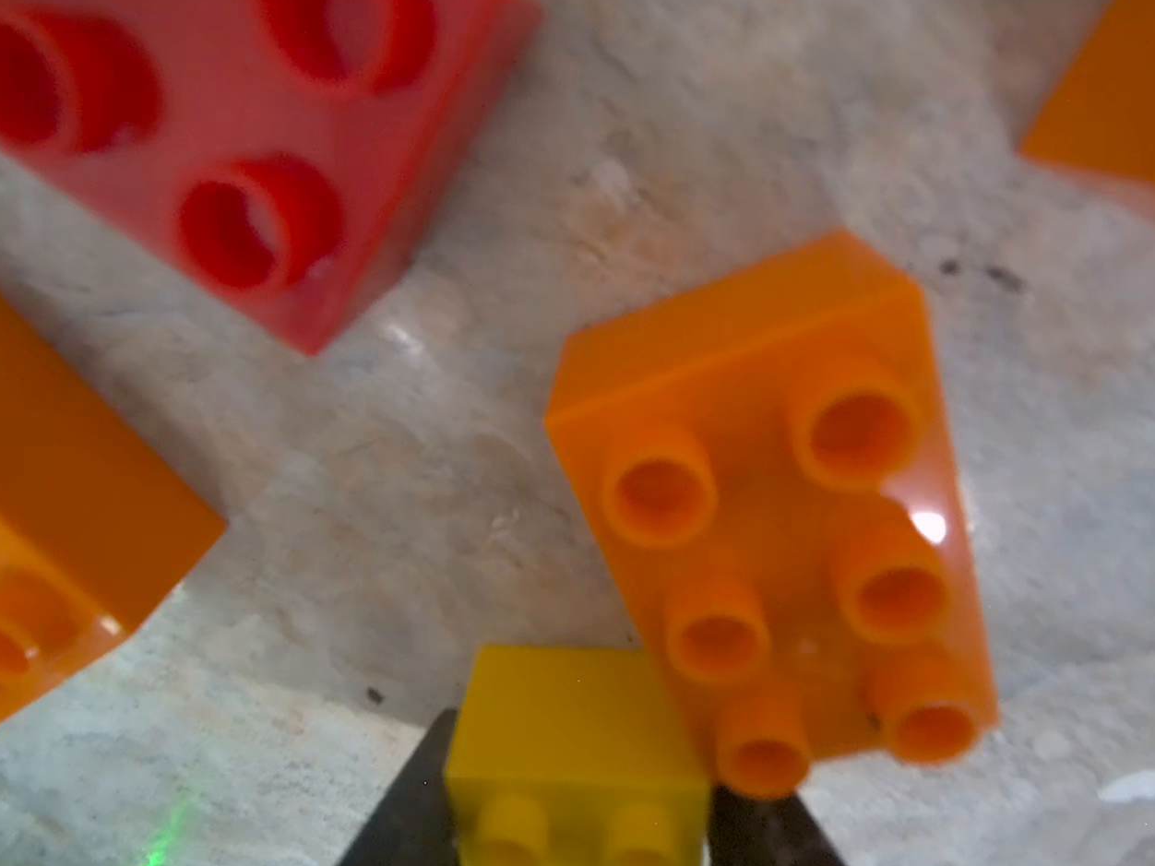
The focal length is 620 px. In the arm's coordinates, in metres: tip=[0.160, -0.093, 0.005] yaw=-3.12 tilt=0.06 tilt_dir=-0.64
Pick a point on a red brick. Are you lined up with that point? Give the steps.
Red brick: pixel (132, 36)
Spot straight below the gripper: (590, 726)
Error right in the image ≈ -0.031 m
Error up in the image ≈ 0.088 m
Image right, in the arm's axes = (cos(yaw), sin(yaw)) = (cos(-3.12), sin(-3.12)) = (-1.000, -0.022)
Image up, in the arm's axes = (-sin(yaw), cos(yaw)) = (0.022, -1.000)
Move = error right × image right + error up × image up = -0.031 × (-1.000, -0.022) + 0.088 × (0.022, -1.000) = (0.033, -0.087) m
Goal = tip + move = (0.160, -0.093) + (0.033, -0.087) = (0.193, -0.180) m
Distance to move = √(0.033² + (-0.087)²) = 0.093 m
Lined up (within 0.02 m)? 0.093 ≥ 0.02, so no
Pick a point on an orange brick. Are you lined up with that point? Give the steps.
Orange brick: pixel (775, 507)
Spot straight below the gripper: (590, 726)
Error right in the image ≈ 0.016 m
Error up in the image ≈ 0.055 m
Image right, in the arm's axes = (cos(yaw), sin(yaw)) = (cos(-3.12), sin(-3.12)) = (-1.000, -0.022)
Image up, in the arm's axes = (-sin(yaw), cos(yaw)) = (0.022, -1.000)
Move = error right × image right + error up × image up = 0.016 × (-1.000, -0.022) + 0.055 × (0.022, -1.000) = (-0.015, -0.055) m
Goal = tip + move = (0.160, -0.093) + (-0.015, -0.055) = (0.145, -0.148) m
Distance to move = √((-0.015)² + (-0.055)²) = 0.057 m
Lined up (within 0.02 m)? 0.057 ≥ 0.02, so no
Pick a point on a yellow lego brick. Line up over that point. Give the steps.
Yellow lego brick: pixel (574, 755)
Spot straight below the gripper: (590, 726)
Error right in the image ≈ -0.002 m
Error up in the image ≈ 0.017 m (measured in the arm's xy plane; from this camera angle, the point appears below the landing spot)
Image right, in the arm's axes = (cos(yaw), sin(yaw)) = (cos(-3.12), sin(-3.12)) = (-1.000, -0.022)
Image up, in the arm's axes = (-sin(yaw), cos(yaw)) = (0.022, -1.000)
Move = error right × image right + error up × image up = -0.002 × (-1.000, -0.022) + 0.017 × (0.022, -1.000) = (0.002, -0.017) m
Goal = tip + move = (0.160, -0.093) + (0.002, -0.017) = (0.162, -0.110) m
Distance to move = √(0.002² + (-0.017)²) = 0.017 m
Already lined up (within 0.02 m)? 0.017 < 0.02, so yes
